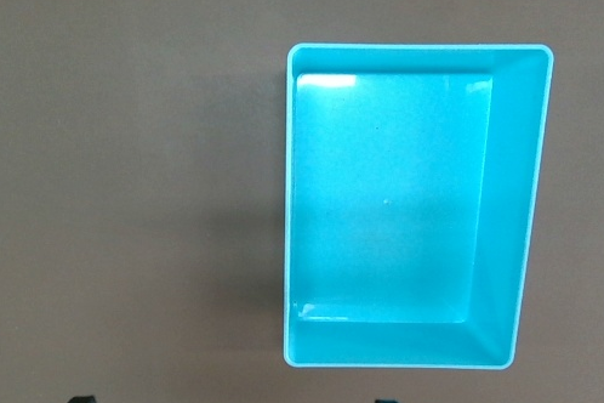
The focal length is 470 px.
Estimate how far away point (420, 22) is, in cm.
50.6
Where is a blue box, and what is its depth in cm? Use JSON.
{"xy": [415, 141], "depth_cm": 53.2}
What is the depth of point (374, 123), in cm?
52.9
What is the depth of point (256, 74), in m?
0.523
